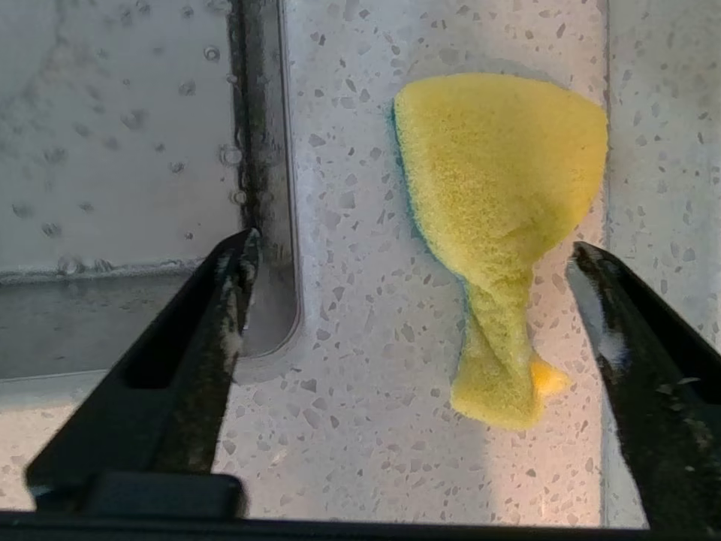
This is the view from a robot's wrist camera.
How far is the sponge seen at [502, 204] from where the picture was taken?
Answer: About 133 mm.
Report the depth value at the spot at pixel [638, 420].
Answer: About 86 mm.
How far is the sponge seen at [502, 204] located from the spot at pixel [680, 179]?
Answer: About 51 mm.
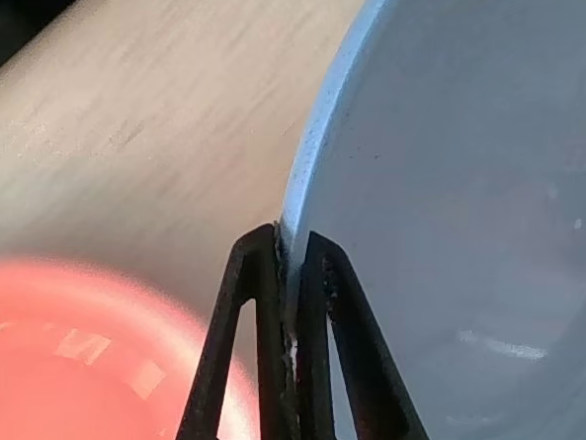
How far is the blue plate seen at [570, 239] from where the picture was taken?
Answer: About 203 mm.
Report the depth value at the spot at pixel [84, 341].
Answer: About 263 mm.
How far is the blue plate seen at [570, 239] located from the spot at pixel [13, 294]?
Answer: About 199 mm.
